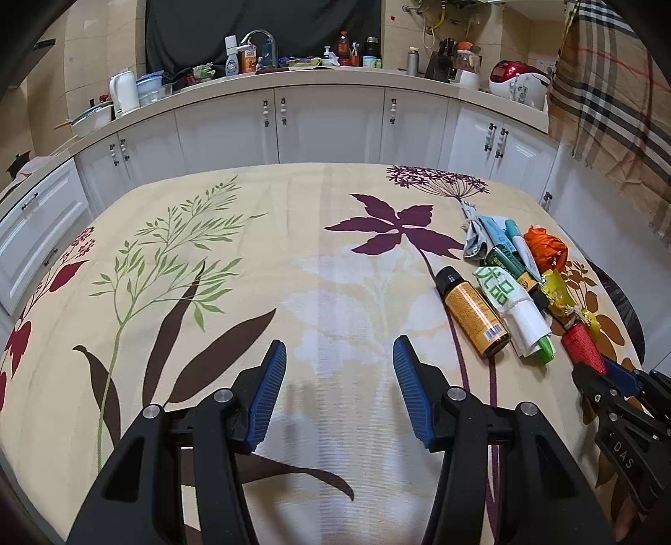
<question>Can you tell me which is farther away, the surface at [183, 204] or the surface at [474, 104]?</question>
<answer>surface at [474, 104]</answer>
<question>Can you tell me which is farther away, the surface at [215, 215] or the surface at [267, 289]?</question>
<answer>surface at [215, 215]</answer>
<question>Can you tell me which is farther away, the surface at [388, 92] or the surface at [296, 476]?</question>
<answer>surface at [388, 92]</answer>
